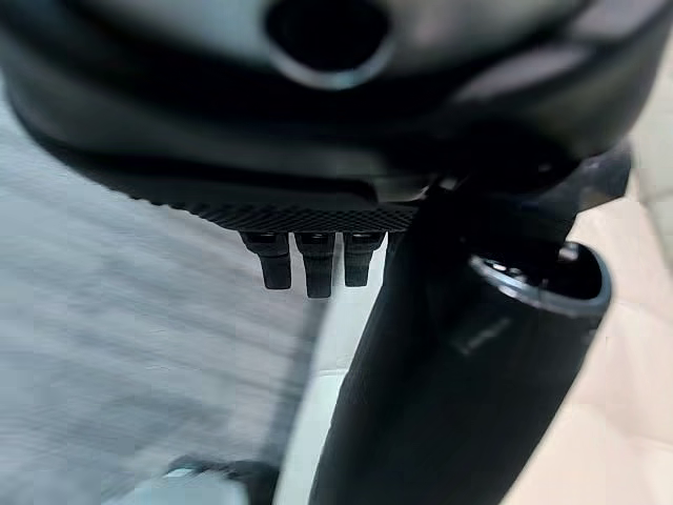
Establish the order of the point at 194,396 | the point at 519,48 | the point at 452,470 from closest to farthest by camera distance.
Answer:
the point at 519,48, the point at 452,470, the point at 194,396

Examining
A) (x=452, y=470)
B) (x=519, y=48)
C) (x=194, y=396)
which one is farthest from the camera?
(x=194, y=396)

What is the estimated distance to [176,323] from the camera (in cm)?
61.4

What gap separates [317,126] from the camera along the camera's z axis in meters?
0.056

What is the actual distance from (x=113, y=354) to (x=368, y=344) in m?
0.655

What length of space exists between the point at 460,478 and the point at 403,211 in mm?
61

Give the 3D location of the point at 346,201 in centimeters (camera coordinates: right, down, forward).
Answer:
(-0.1, -1.4, 7.0)

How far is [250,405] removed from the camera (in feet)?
2.041

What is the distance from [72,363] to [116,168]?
2.175 ft

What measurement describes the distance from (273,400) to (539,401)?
2.160 ft

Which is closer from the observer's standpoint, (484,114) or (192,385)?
(484,114)

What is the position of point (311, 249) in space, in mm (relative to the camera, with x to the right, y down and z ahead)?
(-15, -6, 121)

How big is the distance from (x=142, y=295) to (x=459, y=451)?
68.1cm

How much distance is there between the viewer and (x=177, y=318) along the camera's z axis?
618 mm

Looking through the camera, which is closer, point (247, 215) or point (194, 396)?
point (247, 215)

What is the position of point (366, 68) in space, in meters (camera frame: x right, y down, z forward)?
(0.002, -0.031, 0.051)

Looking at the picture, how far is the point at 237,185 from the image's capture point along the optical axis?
0.215 ft

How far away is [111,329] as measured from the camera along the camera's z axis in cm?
57.1

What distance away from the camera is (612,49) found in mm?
46

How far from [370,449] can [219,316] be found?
0.635 m

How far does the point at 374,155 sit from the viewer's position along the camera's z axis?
0.059 m

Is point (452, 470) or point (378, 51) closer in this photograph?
point (378, 51)

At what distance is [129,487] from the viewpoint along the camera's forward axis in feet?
1.690
